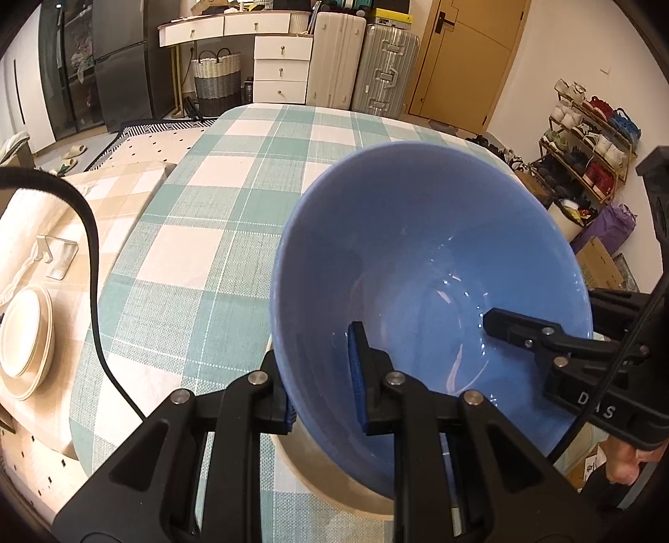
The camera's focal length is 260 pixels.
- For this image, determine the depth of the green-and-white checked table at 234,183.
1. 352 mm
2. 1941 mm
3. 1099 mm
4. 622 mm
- 1
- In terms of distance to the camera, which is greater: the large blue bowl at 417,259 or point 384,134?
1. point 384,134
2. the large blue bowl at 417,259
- 1
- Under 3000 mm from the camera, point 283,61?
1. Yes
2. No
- 1
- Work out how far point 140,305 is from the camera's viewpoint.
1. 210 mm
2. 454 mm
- 1
